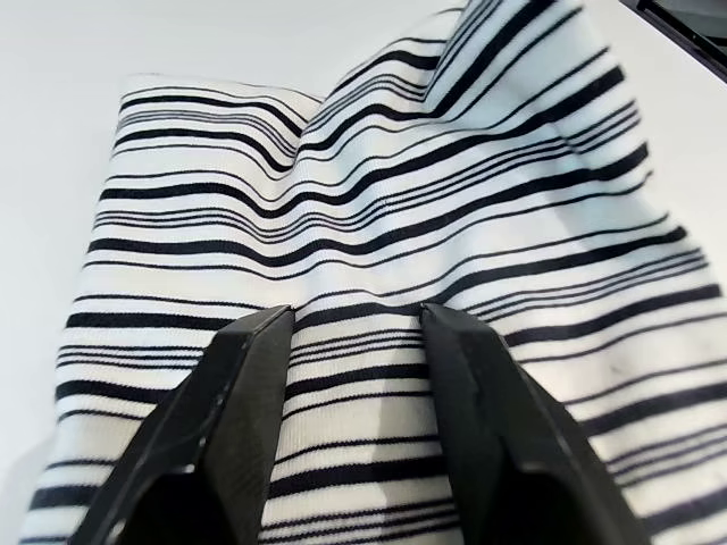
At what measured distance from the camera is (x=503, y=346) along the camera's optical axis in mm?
67

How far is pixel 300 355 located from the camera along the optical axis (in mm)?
97

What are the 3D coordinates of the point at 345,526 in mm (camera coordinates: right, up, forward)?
(-4, -52, 76)

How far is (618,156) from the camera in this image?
94mm

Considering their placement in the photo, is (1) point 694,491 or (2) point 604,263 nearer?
(1) point 694,491

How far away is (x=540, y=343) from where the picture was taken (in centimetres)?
9.0

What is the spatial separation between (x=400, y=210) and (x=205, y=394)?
3.09 inches

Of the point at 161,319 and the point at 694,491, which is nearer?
the point at 694,491

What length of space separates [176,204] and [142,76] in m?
0.06

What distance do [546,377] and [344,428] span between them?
53 millimetres

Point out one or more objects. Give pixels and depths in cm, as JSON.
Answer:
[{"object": "striped cloth", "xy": [375, 170], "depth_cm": 11.6}]

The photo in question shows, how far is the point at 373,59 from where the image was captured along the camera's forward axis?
130mm

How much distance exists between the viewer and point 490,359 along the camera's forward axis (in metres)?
0.07

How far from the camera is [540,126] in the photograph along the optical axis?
105 mm

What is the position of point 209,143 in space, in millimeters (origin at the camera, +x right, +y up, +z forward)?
(-54, 52, 122)

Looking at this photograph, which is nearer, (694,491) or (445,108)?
(694,491)

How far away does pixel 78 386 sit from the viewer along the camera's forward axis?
0.270 feet

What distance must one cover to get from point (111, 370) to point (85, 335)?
0.01 metres
